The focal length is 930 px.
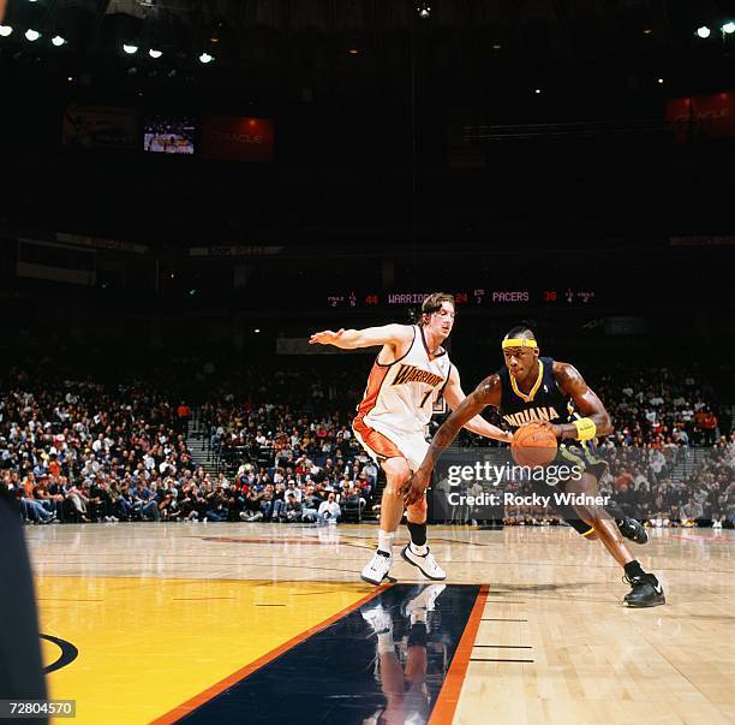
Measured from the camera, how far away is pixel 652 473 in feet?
70.5

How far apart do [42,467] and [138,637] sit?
17.4m

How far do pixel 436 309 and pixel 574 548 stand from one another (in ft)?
23.8

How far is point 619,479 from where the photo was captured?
20.8 metres

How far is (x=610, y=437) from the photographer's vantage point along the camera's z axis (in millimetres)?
24141

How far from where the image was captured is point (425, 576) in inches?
374

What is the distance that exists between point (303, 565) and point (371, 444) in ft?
10.4

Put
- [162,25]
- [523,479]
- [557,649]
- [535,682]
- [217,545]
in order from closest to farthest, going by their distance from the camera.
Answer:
[535,682]
[557,649]
[217,545]
[523,479]
[162,25]

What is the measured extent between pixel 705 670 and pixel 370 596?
3680 millimetres

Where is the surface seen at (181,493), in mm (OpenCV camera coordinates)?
(-4743, 3346, 23812)

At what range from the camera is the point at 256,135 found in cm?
3919

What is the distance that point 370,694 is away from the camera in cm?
445

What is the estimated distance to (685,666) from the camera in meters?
5.17

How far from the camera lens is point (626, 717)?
403 cm

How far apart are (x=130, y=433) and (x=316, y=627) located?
72.5 feet

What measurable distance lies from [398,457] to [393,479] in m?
0.24

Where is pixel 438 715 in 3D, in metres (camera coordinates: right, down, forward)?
(0.31, 1.52, 4.02)

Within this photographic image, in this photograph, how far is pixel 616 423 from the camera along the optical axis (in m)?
27.1

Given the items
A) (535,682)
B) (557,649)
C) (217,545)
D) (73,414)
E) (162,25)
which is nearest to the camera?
(535,682)

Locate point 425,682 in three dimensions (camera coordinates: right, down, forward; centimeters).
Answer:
(29, 162, 471)

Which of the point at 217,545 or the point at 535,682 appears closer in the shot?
the point at 535,682

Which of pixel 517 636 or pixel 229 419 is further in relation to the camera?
pixel 229 419
